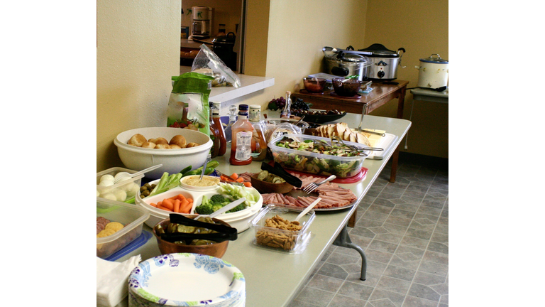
In this image, the depth of the plastic container of crackers near <282, 228> is roughly 186 centimetres.
Seen from the camera, the green plastic bag near <190, 102> lies at a depth of 237 centimetres.
Between the black tongs near <211, 237> and the clear plastic tub near <316, 158>, the one lying at greater depth is the clear plastic tub.
In this image, the depth of the large white serving bowl near <162, 155> is roughly 213 centimetres.
As far as I can tell, the deli meat platter near <304, 200> is 211 centimetres from the camera.
The black tongs near <211, 237> and the deli meat platter near <304, 200> sit about 53 centimetres from each other.
From the viewpoint of this photo, the spot at pixel <230, 190> is 198 centimetres away.
